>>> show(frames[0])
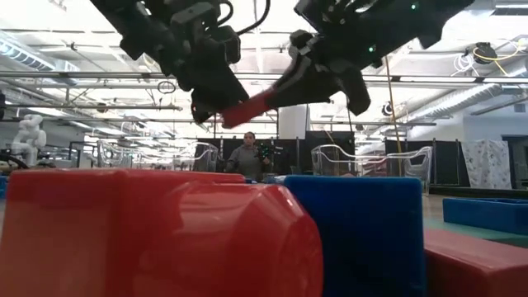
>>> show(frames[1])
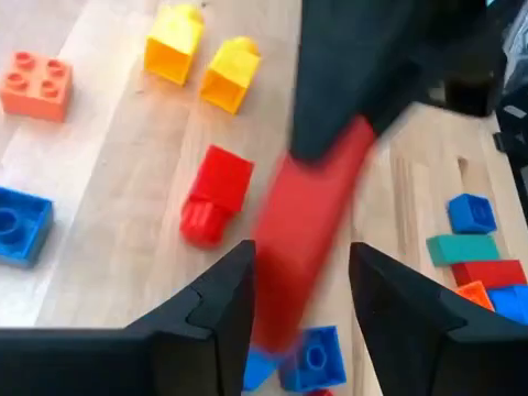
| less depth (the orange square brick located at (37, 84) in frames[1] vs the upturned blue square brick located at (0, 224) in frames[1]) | upturned blue square brick |
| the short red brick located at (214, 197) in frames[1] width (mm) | 31 |
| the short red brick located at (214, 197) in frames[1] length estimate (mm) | 62 |
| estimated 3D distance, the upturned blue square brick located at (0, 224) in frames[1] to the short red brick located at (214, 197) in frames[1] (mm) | 106 |
